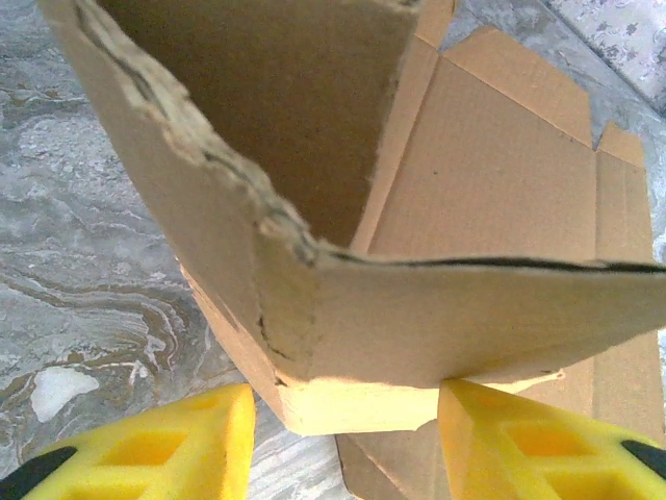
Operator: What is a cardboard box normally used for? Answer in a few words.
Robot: Storing or shipping things
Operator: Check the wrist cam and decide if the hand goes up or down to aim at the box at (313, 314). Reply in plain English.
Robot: Nudge it up.
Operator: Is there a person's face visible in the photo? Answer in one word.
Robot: No
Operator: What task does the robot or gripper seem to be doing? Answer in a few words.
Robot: Handling a cardboard box
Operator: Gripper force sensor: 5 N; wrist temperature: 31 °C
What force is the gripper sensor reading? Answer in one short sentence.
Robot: The gripper force sensor reads 5 N.
